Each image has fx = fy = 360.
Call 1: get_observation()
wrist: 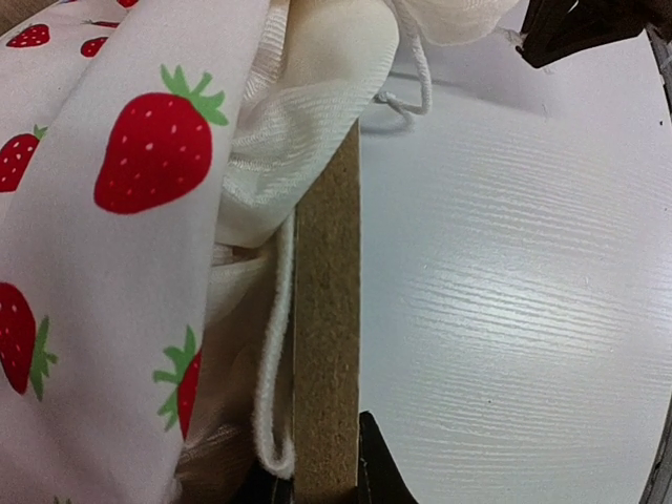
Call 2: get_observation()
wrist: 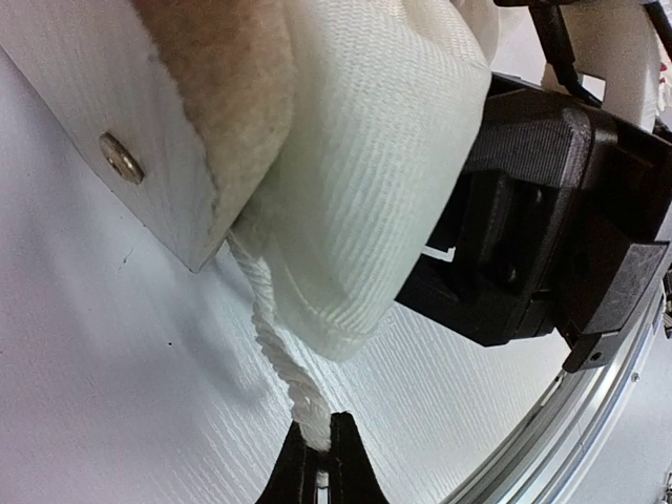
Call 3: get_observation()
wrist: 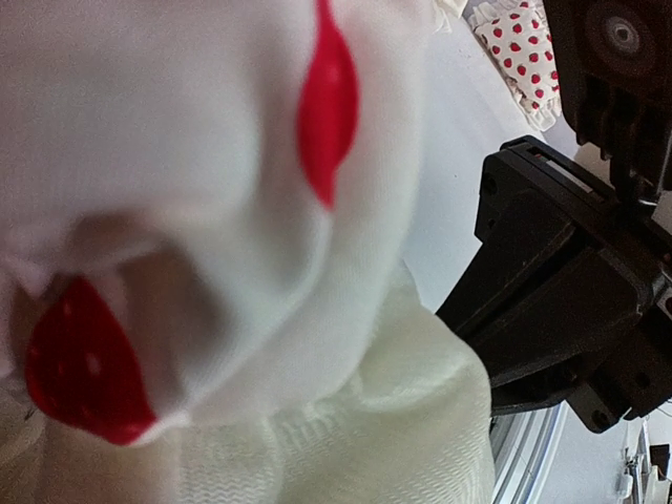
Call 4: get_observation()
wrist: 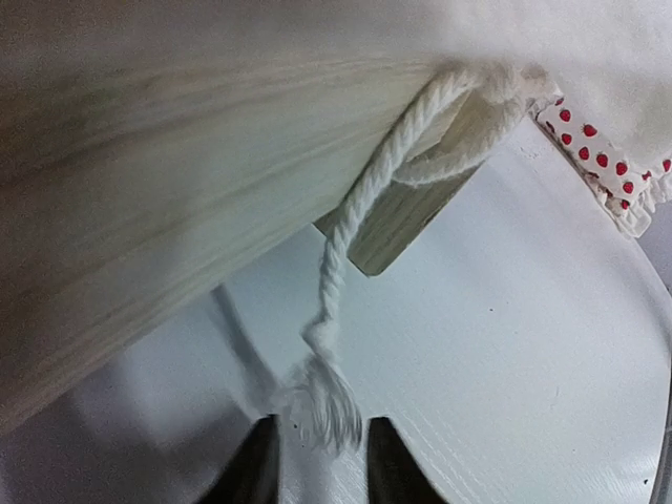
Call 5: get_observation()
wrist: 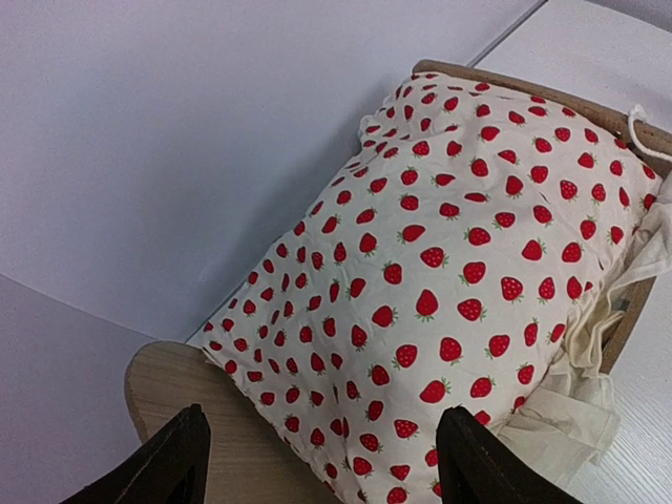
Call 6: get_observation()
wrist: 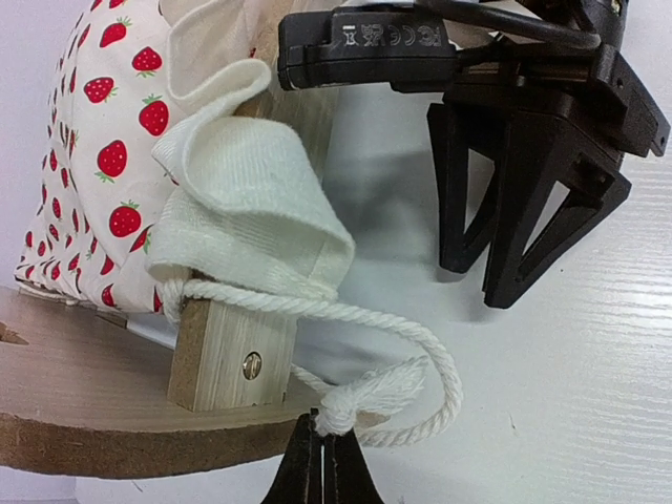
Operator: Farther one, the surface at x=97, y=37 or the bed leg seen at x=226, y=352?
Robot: The surface at x=97, y=37 is further away.
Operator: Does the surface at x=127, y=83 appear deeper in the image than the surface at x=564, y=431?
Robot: Yes
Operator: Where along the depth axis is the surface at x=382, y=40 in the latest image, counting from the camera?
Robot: Close to 3.4 inches.
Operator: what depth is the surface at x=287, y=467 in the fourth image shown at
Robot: Maybe 4.0 inches.
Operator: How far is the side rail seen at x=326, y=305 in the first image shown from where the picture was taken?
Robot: The side rail seen at x=326, y=305 in the first image shown sits about 2.8 inches away.
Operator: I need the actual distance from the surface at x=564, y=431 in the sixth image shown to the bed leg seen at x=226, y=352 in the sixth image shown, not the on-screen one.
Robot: I get 6.2 inches.
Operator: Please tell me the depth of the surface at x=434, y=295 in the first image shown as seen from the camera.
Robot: 8.0 inches from the camera.
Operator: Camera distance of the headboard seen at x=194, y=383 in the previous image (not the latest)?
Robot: About 13.4 inches.
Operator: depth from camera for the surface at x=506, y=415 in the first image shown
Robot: Maybe 7.2 inches.
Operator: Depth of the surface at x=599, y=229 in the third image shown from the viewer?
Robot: Its depth is about 3.1 inches.
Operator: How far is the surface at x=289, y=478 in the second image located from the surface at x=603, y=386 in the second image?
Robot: About 13.4 inches.
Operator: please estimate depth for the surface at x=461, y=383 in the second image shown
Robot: Looks like 7.8 inches.
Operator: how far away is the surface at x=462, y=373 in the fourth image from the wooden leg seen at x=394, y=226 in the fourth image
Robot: Roughly 3.0 inches in a straight line.
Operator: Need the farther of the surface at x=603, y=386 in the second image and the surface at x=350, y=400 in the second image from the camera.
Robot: The surface at x=603, y=386 in the second image is further.
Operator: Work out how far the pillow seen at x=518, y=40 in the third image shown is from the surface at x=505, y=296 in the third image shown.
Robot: Looks like 23.6 inches.
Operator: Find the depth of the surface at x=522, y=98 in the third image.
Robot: Its depth is about 20.6 inches.
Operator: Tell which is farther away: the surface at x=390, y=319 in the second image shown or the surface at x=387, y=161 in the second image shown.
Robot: I think the surface at x=390, y=319 in the second image shown.
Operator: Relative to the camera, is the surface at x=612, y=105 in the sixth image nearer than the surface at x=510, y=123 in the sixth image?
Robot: Yes
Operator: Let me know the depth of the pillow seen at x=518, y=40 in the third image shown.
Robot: Roughly 18.7 inches.
